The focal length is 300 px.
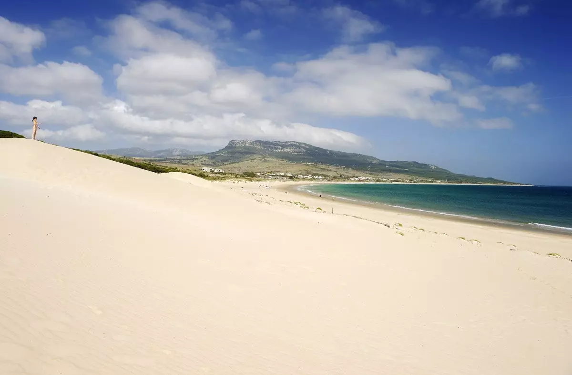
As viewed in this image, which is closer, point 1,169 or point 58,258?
point 58,258

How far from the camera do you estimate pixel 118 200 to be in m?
15.6

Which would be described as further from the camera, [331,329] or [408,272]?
[408,272]

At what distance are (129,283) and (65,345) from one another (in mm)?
2558

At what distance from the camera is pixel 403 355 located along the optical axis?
614cm

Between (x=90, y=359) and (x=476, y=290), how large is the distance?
11.3 metres

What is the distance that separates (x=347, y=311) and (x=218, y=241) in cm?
584

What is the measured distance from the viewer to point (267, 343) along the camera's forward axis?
5582 mm

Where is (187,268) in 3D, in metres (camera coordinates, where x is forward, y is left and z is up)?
(8.29, 2.70, -2.22)

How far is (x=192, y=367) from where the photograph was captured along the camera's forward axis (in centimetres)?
446

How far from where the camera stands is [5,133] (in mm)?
35812

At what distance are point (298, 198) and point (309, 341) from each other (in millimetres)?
47238

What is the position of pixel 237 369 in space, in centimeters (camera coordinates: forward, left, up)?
(471, 76, -283)

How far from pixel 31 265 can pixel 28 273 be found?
45 centimetres

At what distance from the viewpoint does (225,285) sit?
25.5 feet

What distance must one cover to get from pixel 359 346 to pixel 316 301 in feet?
5.99

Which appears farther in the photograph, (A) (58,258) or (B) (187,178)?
(B) (187,178)

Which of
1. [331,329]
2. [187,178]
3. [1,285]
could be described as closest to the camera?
[1,285]

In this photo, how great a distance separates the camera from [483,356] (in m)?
6.57

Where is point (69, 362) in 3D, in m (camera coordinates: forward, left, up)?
(3.76, 2.70, -2.18)

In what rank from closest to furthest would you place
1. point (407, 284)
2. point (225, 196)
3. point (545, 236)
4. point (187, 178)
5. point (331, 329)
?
point (331, 329)
point (407, 284)
point (225, 196)
point (545, 236)
point (187, 178)

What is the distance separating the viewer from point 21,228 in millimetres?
8328

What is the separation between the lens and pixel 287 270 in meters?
9.74
